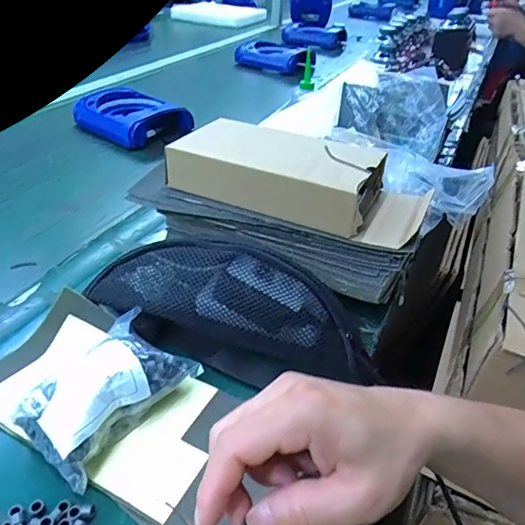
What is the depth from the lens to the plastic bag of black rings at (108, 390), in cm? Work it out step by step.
Edge pixels: (199, 362), (72, 490)
Actual span across the line of sight: about 15.7 cm
Apparent span = sqrt((199 - 72)^2 + (490 - 362)^2) = 180 px
Focal length: about 460 px
Depth = focal length * actual span / apparent span = 460 * 15.7 / 180 = 40.1 cm
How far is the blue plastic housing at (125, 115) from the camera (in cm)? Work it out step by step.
Edge pixels: (78, 99), (181, 136)
Actual span across the line of sight: about 22.5 cm
Apparent span = sqrt((181 - 78)^2 + (136 - 99)^2) = 109 px
Depth = focal length * actual span / apparent span = 460 * 22.5 / 109 = 95.0 cm
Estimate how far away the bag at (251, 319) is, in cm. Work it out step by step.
Edge pixels: (86, 286), (382, 384)
Actual span across the line of sight: about 31.0 cm
Apparent span = sqrt((382 - 86)^2 + (384 - 286)^2) = 312 px
Depth = focal length * actual span / apparent span = 460 * 31.0 / 312 = 45.7 cm
